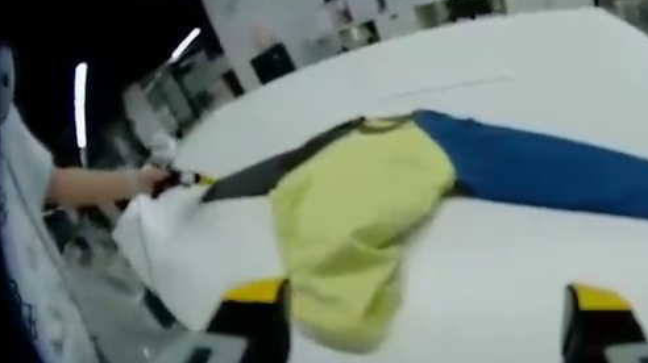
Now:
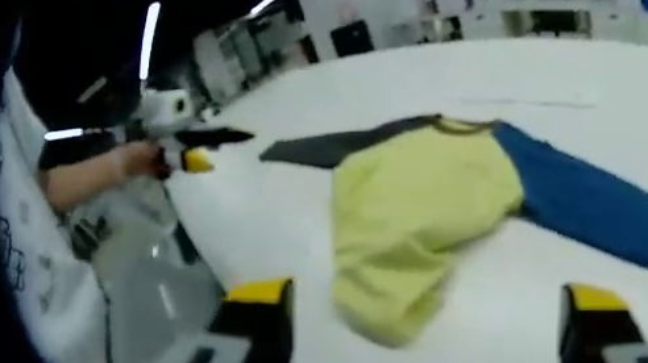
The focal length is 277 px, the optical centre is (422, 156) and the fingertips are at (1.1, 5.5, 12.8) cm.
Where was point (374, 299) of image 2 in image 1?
[331, 308]
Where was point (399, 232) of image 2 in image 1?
[342, 237]
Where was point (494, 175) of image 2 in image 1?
[424, 162]
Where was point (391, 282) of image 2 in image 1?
[344, 287]
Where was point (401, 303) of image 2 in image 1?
[357, 305]
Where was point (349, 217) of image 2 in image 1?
[292, 235]
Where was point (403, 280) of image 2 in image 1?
[356, 282]
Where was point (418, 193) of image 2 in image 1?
[353, 197]
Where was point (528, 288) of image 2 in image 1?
[484, 262]
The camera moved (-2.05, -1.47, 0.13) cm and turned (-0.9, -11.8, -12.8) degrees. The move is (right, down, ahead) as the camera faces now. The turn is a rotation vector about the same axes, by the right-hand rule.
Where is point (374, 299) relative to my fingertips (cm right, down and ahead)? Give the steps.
In image 1: (331, 308)
Lens distortion: too large to triangulate
Estimated depth ≈ 23.1 cm
Right of the camera ≈ -4.5 cm
Down from the camera ≈ 13.4 cm
From the fingertips = (right, down, depth) - fingertips = (-4.5, 13.4, 23.1) - (1.1, 5.5, 12.8) = (-5.6, 7.9, 10.3) cm
Would the fingertips close on that exact spot? no
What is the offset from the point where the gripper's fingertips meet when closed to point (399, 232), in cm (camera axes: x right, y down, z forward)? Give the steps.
In image 1: (342, 237)
Lens distortion: too large to triangulate
Estimated depth ≈ 29.8 cm
Right of the camera ≈ -2.5 cm
Down from the camera ≈ 8.4 cm
From the fingertips = (right, down, depth) - fingertips = (-2.5, 8.4, 29.8) - (1.1, 5.5, 12.8) = (-3.6, 2.9, 17.0) cm
Would the fingertips close on that exact spot? no
